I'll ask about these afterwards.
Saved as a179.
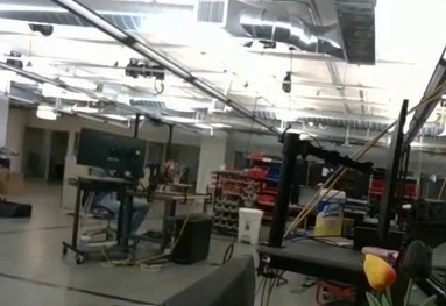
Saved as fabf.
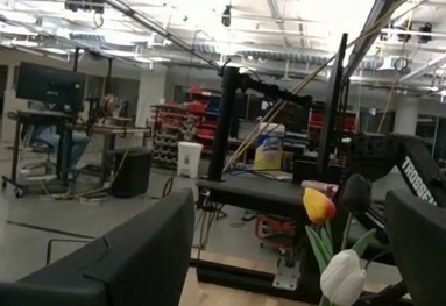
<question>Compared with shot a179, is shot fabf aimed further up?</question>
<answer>no</answer>
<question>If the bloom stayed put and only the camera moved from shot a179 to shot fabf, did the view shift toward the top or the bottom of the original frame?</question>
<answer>the bottom</answer>
